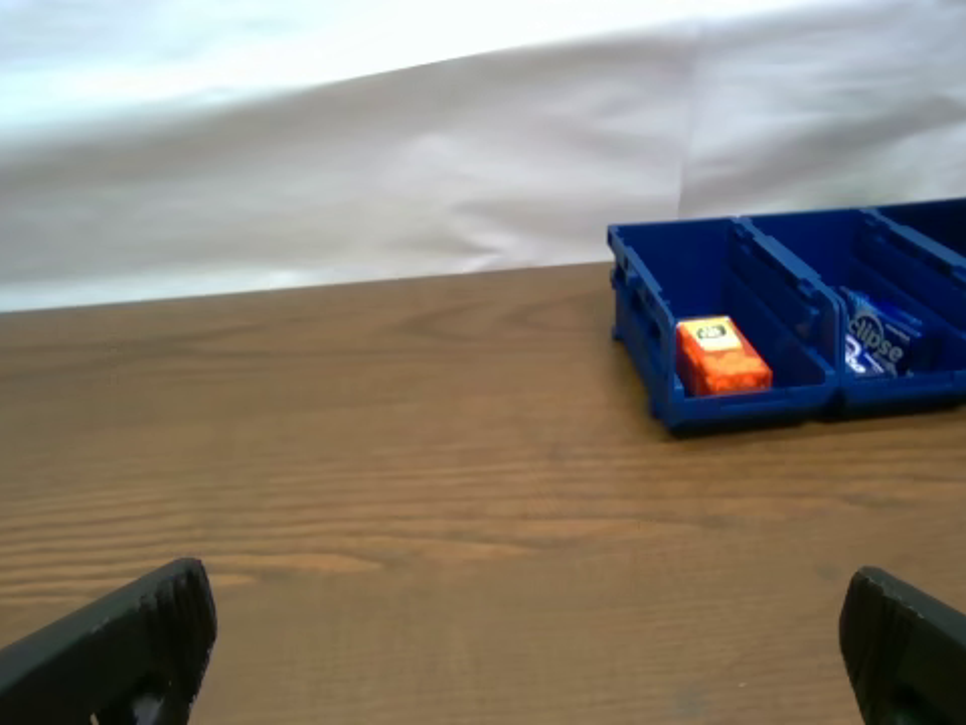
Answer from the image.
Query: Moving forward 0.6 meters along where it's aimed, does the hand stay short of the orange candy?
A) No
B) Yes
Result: A
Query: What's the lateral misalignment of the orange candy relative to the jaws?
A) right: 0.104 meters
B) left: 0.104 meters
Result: A
